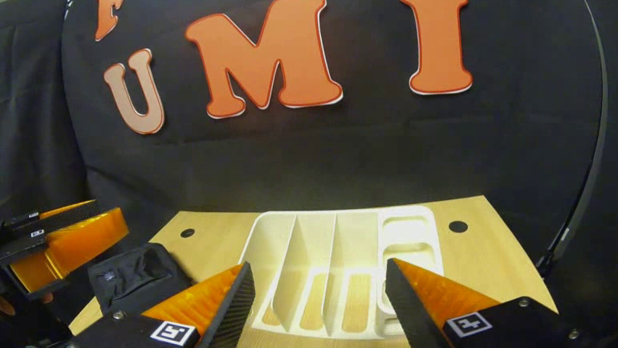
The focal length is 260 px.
The surface at x=166, y=116 to the black cloth wall at x=355, y=148, how far?
55.2 cm
distance from camera to the cutlery tray at x=339, y=268?
52.2 cm
For this photo, is the black cloth wall at x=355, y=148 or the surface at x=167, y=292 closer to the camera?
the surface at x=167, y=292
What's the depth to the schoolbag at x=134, y=276?
49.9 cm
The surface at x=241, y=226 and the surface at x=404, y=122: which one is nearer to the camera?
the surface at x=404, y=122
